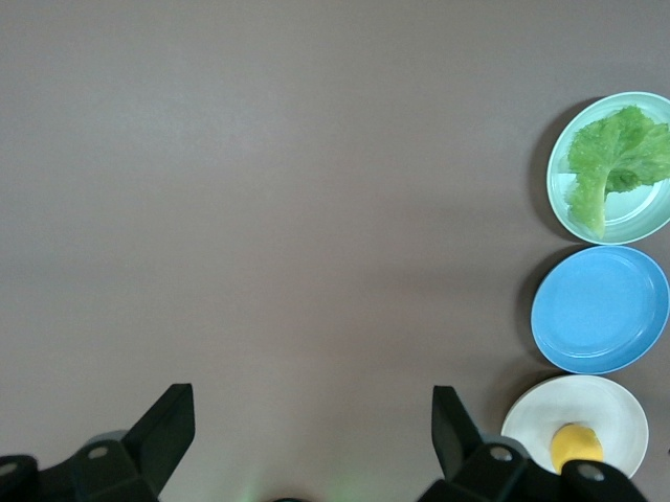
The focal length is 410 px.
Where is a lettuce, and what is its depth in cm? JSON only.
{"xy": [618, 154], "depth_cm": 52.7}
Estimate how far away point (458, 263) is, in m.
0.585
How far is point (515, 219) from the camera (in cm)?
57.0
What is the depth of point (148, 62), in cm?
52.1
